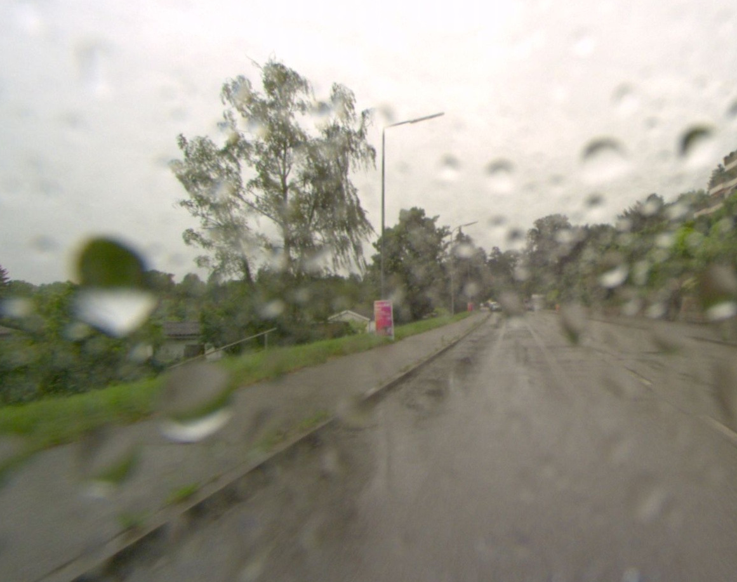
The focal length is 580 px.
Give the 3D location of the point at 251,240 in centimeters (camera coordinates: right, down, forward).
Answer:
(-523, -244, 3098)

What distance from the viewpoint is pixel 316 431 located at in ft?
25.3

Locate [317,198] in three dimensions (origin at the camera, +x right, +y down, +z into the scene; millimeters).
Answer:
(-2153, -4547, 30724)

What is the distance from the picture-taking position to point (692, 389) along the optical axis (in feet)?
30.6

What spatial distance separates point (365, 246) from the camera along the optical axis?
109 ft

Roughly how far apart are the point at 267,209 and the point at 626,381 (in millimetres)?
22690

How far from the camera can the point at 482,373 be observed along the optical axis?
44.6 feet

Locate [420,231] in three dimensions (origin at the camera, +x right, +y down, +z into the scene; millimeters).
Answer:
(5849, -6100, 60816)

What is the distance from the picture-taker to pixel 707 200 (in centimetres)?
5668

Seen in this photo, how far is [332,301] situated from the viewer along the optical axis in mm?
32506

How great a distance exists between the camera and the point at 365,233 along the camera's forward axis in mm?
30946

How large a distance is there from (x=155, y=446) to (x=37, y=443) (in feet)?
3.52

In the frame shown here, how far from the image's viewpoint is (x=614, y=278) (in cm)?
4810

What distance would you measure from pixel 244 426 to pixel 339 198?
2408 centimetres

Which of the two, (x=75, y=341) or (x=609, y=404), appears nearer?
(x=609, y=404)

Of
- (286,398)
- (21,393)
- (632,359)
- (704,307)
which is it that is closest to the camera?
(286,398)

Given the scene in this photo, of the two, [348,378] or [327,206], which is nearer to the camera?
[348,378]

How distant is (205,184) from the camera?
1303 inches

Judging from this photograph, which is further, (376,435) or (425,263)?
(425,263)

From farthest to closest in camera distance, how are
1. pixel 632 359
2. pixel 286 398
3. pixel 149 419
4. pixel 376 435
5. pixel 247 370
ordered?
pixel 632 359 → pixel 247 370 → pixel 286 398 → pixel 149 419 → pixel 376 435

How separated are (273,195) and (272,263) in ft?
12.3

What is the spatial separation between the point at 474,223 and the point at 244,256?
24439 mm

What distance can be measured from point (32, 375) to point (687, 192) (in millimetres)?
72475
